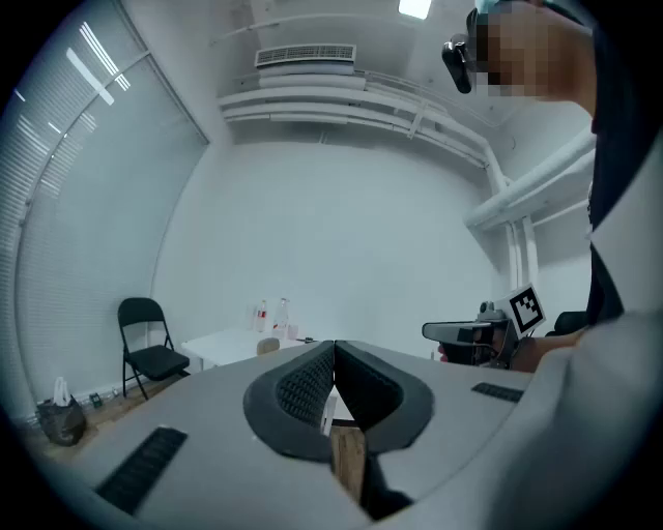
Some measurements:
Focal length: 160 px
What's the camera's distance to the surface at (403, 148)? 151 centimeters
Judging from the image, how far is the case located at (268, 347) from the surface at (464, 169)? 281 centimeters
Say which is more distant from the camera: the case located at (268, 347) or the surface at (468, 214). the surface at (468, 214)
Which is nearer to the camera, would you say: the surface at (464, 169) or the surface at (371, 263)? the surface at (371, 263)
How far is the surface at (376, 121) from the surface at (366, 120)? 11 centimeters
